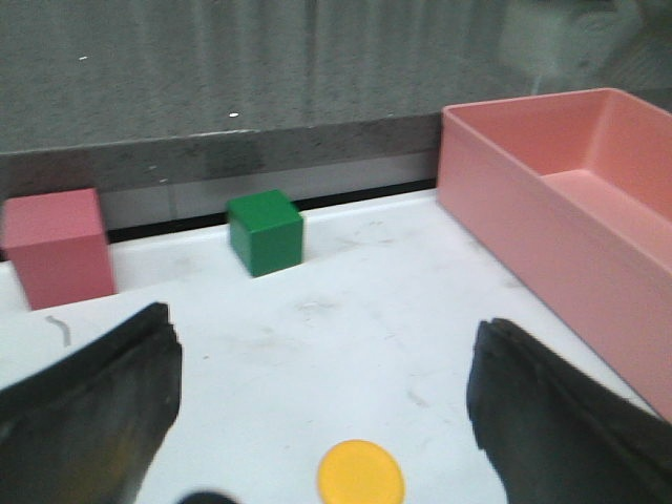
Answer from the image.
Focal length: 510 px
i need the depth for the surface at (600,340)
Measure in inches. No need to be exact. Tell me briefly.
The depth of the surface at (600,340) is 15in.

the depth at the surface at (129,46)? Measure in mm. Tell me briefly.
From where the picture was taken, the surface at (129,46) is about 556mm away.

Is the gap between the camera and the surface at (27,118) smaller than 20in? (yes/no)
Yes.

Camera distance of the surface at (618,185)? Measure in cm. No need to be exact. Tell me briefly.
Looking through the camera, the surface at (618,185) is about 59cm away.

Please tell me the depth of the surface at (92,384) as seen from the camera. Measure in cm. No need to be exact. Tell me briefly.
The surface at (92,384) is at a depth of 8cm.

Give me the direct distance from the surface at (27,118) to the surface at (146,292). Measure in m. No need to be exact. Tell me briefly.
The actual distance between the surface at (27,118) and the surface at (146,292) is close to 0.17m.

